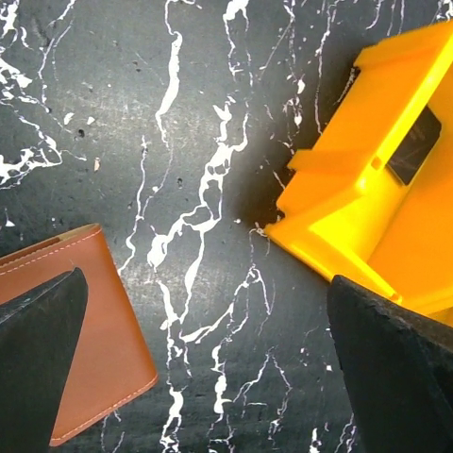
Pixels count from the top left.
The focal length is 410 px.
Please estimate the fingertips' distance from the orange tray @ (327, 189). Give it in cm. Around 11.8 cm to the orange tray @ (327, 189).
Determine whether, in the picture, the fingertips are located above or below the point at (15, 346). In the picture, the fingertips are above the point at (15, 346).
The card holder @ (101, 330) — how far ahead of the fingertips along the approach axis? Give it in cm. It's 2.0 cm.
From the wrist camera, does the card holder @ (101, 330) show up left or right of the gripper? Easy: left.
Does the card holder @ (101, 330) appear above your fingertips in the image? No.
